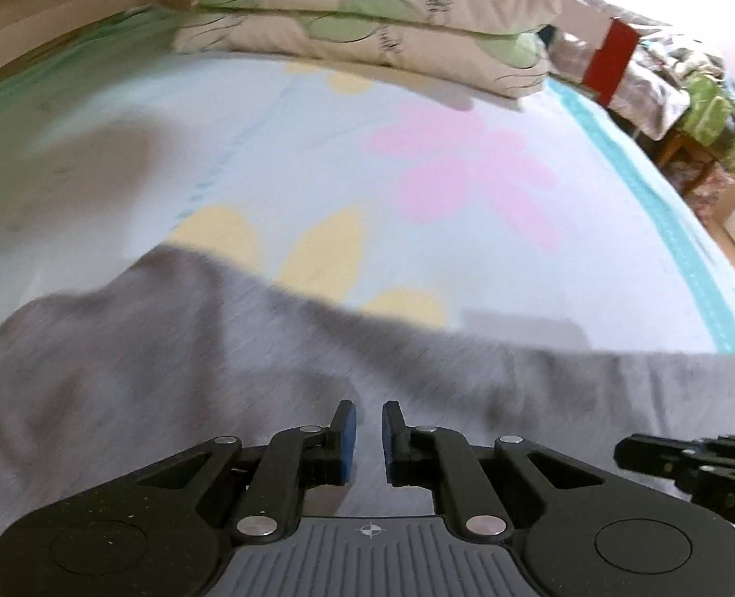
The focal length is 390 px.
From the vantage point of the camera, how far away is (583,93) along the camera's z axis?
92.1 cm

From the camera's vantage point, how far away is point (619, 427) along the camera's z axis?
0.219m

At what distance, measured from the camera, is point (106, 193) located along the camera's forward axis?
0.254 meters

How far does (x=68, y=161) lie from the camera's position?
0.273 m

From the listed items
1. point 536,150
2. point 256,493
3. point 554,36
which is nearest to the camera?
point 256,493

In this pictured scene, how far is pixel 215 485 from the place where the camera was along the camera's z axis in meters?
0.069

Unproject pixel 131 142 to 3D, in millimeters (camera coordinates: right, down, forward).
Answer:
(-228, -155, 306)

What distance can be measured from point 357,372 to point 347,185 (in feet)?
0.585

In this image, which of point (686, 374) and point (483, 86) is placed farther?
point (483, 86)

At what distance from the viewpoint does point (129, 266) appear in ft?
0.707

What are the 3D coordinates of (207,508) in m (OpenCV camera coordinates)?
(-0.032, 0.041, 0.063)

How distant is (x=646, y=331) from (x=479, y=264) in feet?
0.587

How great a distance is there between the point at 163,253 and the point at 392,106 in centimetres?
36.3

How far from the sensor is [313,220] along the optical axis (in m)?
0.276

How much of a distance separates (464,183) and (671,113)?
1598 millimetres

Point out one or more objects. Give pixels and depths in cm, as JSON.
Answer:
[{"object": "bed sheet", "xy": [322, 157], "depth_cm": 33.7}]

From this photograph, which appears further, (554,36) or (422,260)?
(554,36)

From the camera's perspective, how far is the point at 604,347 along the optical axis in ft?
0.852
